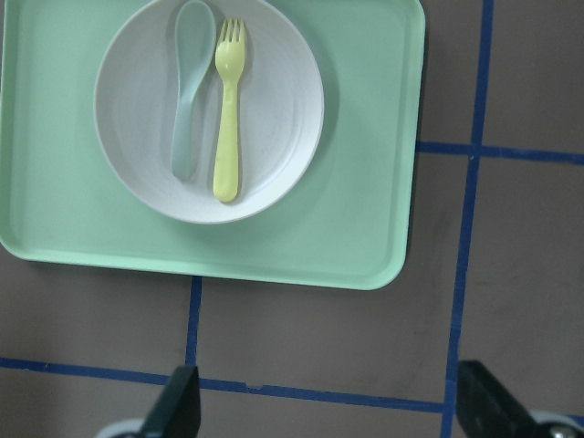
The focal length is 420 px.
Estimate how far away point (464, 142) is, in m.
0.380
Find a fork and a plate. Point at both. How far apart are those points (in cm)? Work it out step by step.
Fork: pixel (230, 54), depth ≈ 36.6 cm
Plate: pixel (137, 86), depth ≈ 38.0 cm
Gap in the image plane ≈ 8.9 cm
Depth gap = 38.0 - 36.6 = 1.4 cm
Distance = √(gap in the image plane² + depth gap²) = √(8.9² + 1.4²) = 9.0 cm
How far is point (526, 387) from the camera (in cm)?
38.9
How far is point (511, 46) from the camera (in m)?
0.373
